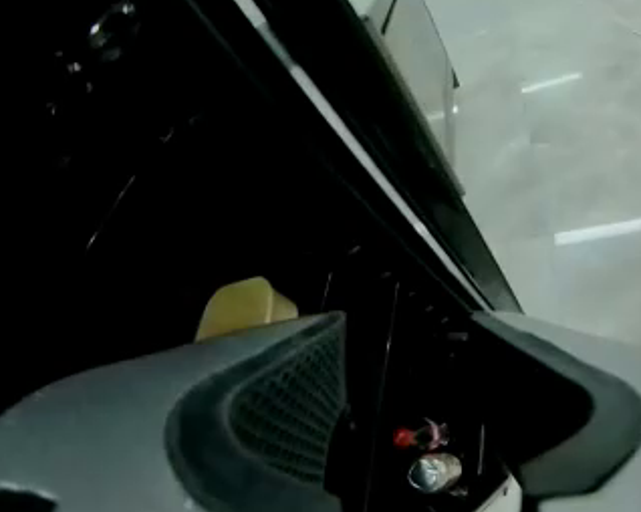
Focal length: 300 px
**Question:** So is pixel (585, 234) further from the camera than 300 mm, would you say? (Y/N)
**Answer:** Y

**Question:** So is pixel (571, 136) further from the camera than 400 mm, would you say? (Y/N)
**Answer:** Y

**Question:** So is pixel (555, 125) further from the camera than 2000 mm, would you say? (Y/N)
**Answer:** N

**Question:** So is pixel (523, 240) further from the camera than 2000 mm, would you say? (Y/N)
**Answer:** N

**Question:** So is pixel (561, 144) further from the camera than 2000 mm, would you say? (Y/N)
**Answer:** N

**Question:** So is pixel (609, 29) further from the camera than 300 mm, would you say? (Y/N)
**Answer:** Y

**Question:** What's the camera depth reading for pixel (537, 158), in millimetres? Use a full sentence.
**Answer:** In camera coordinates, pixel (537, 158) has a depth of 889 mm.

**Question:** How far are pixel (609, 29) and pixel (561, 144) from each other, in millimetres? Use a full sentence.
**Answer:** The segment joining pixel (609, 29) and pixel (561, 144) has a length of 932 mm.

